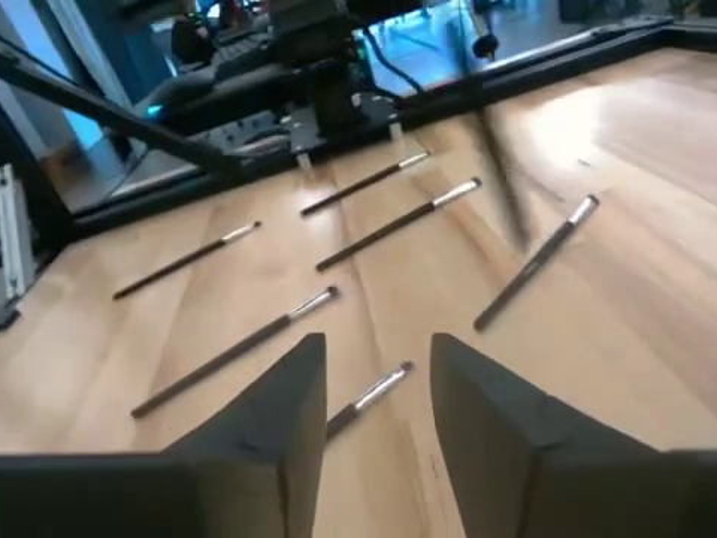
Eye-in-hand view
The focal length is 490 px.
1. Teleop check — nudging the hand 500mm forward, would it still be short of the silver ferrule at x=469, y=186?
nope
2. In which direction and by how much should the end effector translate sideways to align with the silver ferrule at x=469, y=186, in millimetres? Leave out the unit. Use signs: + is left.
-95
